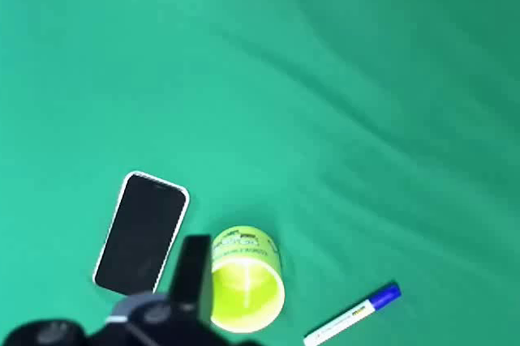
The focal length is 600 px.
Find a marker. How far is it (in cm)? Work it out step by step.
Location: (346, 319)
Endpoints: (305, 345), (399, 287)
Apparent size = √((399 - 305)² + (345 - 287)²) = 110 px
Actual size ≈ 13.7 cm
Distance from the camera = focal length × actual size / apparent size = 600 × 13.7 / 110 = 74.7 cm
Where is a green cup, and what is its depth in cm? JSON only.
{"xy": [249, 294], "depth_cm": 65.6}
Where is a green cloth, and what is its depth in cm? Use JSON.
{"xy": [472, 96], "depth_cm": 65.7}
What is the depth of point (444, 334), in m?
0.742
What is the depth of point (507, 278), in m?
0.722
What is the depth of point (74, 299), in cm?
71.5
